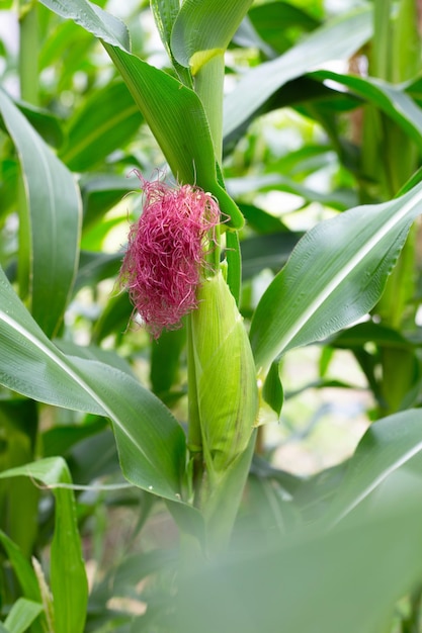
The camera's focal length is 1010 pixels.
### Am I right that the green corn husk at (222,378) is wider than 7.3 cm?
No

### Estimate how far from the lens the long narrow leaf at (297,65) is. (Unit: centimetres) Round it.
122 cm

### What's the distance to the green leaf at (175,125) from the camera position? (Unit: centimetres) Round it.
82 cm

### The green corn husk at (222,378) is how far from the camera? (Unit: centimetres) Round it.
83 cm

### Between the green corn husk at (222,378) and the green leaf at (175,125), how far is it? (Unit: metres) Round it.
0.21 m

